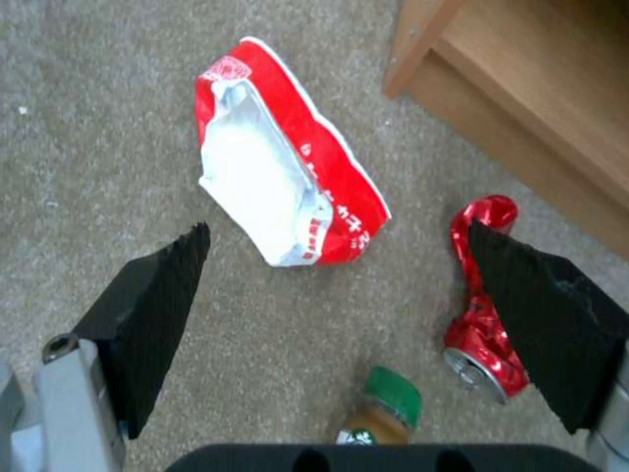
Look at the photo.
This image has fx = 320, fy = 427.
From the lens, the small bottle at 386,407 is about 0.212m away.
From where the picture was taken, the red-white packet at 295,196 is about 0.236m away.
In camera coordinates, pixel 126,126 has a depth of 0.240m.
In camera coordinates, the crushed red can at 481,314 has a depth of 0.258m.
